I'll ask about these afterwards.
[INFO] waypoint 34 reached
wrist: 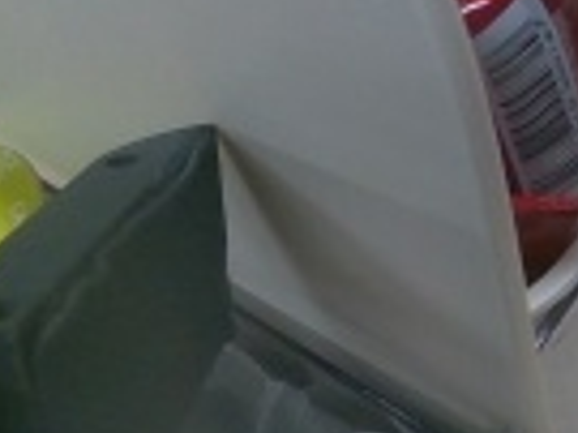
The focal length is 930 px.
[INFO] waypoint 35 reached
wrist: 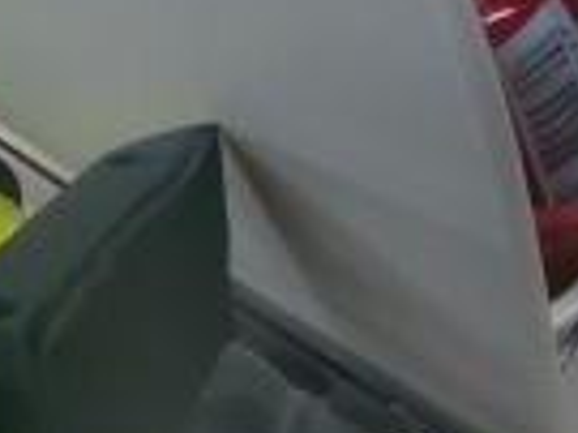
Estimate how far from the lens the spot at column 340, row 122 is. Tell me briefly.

7.7 cm from the camera.

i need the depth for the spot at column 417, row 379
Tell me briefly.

Roughly 9.3 cm.

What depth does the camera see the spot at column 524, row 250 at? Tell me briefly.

Its depth is about 6.9 cm.

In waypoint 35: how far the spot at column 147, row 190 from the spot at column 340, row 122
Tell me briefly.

About 1.8 cm apart.

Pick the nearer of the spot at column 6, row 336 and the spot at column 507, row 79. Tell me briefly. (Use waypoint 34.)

The spot at column 6, row 336 is in front.

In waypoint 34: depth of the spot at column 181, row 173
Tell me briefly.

Estimated at 8.7 cm.

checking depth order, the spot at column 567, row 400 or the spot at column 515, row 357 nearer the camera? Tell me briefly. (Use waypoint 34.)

The spot at column 515, row 357 is closest.

